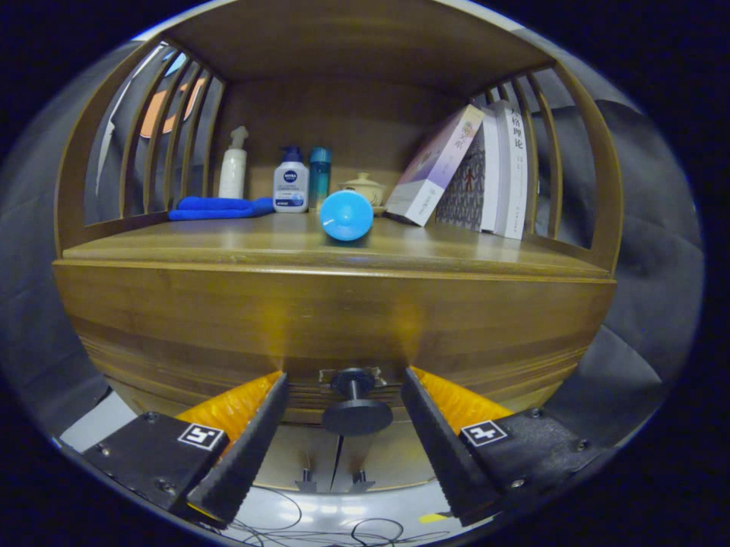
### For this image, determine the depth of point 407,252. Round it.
around 12 cm

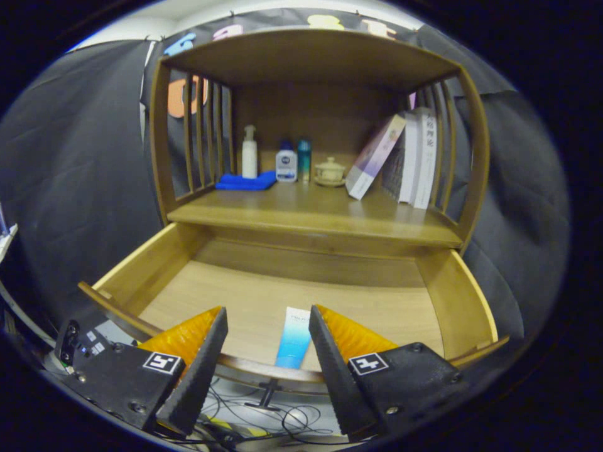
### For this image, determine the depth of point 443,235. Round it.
around 28 cm

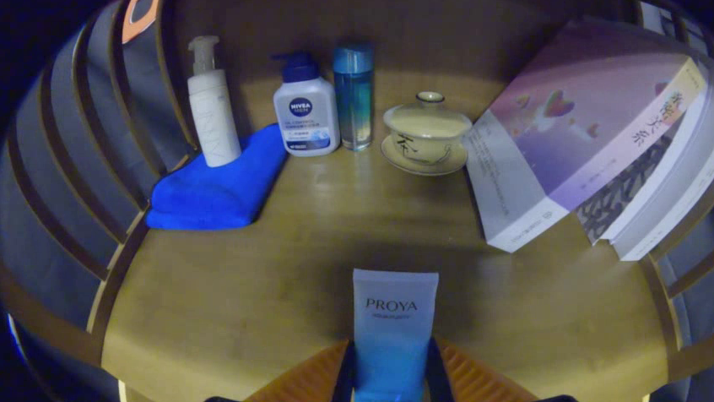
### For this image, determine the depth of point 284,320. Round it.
around 15 cm

